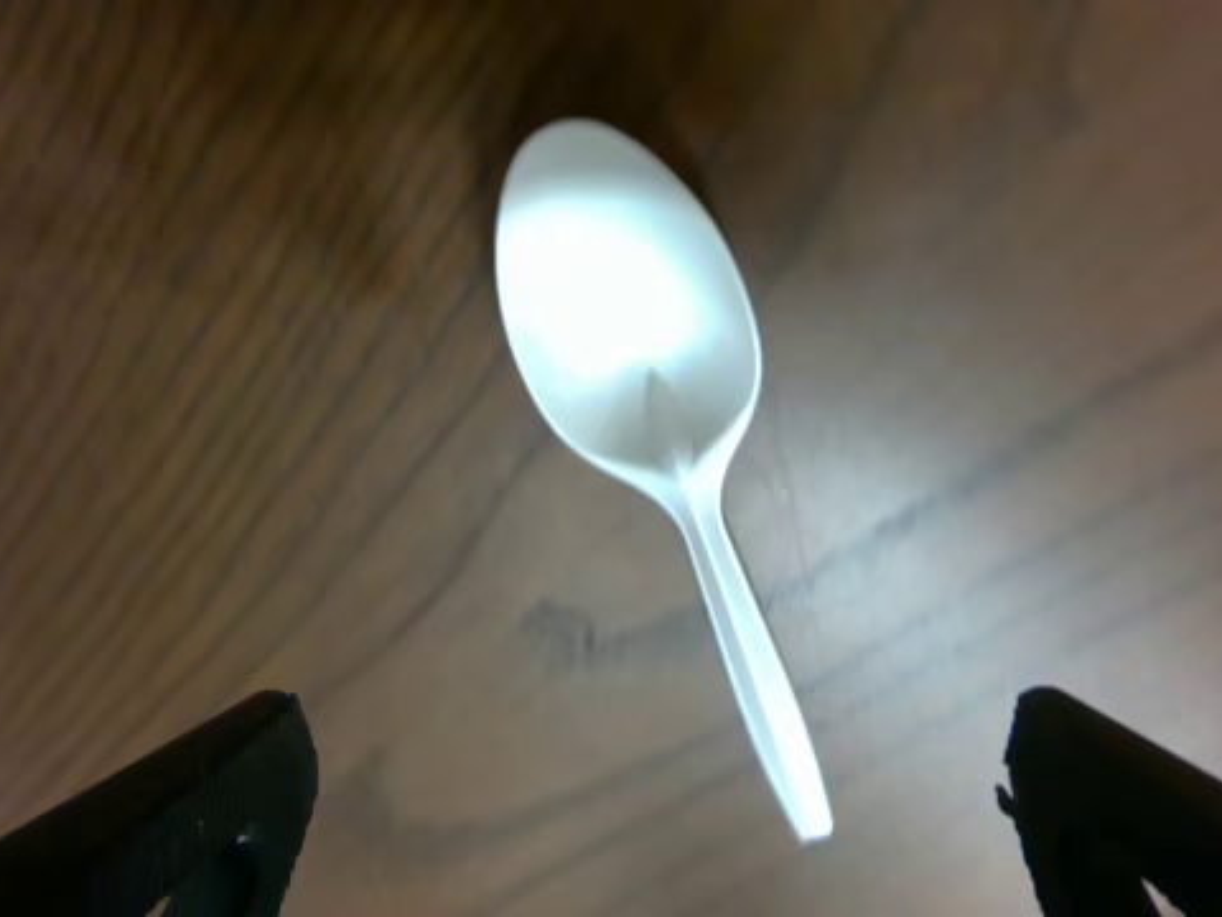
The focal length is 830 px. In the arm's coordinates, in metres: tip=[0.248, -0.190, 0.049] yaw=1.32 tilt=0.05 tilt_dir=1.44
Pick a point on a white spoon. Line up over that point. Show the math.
White spoon: pixel (627, 309)
Spot straight below the gripper: (628, 503)
Gap right in the picture ≈ 0.001 m
Gap up in the picture ≈ 0.038 m
Picture right, in the arm's axes = (cos(yaw), sin(yaw)) = (cos(1.32), sin(1.32)) = (0.248, 0.969)
Picture up, in the arm's axes = (-sin(yaw), cos(yaw)) = (-0.969, 0.248)
Move = gap right × picture right + gap up × picture up = 0.001 × (0.248, 0.969) + 0.038 × (-0.969, 0.248) = (-0.037, 0.010) m
New position = tip + move = (0.248, -0.190) + (-0.037, 0.010) = (0.211, -0.180) m
Length of the move = √((-0.037)² + 0.010²) = 0.038 m
Lined up before the move (within 0.02 m)? 0.038 ≥ 0.02, so no
